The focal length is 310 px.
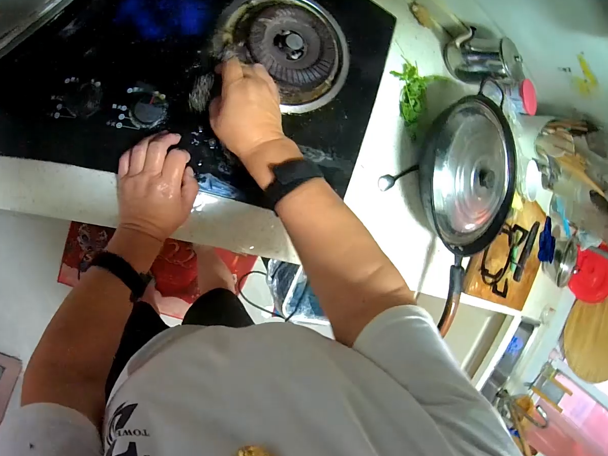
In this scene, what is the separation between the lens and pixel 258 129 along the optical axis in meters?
0.34

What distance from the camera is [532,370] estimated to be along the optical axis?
1.29 metres

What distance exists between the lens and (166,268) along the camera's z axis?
3.685ft

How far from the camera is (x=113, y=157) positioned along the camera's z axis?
13.60 inches

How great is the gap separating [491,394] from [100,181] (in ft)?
6.39

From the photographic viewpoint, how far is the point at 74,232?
3.099 feet

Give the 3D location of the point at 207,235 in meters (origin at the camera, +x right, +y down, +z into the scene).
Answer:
(-0.142, 0.009, 0.448)

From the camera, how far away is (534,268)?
94.5 cm

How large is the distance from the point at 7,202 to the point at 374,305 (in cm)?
48.8

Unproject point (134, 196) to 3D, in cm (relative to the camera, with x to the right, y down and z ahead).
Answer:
(-20.3, -4.4, 34.0)

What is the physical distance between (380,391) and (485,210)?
0.57 metres

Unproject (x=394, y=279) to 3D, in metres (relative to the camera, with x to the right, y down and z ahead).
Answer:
(0.090, 0.048, 0.299)

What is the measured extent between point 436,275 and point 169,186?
1.946 feet

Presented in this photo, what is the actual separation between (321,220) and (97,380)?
25.9 cm

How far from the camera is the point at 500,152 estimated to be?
1.918 feet

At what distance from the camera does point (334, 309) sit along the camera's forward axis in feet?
1.00

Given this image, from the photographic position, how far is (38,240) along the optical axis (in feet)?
2.72

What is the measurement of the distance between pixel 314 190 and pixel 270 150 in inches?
2.67
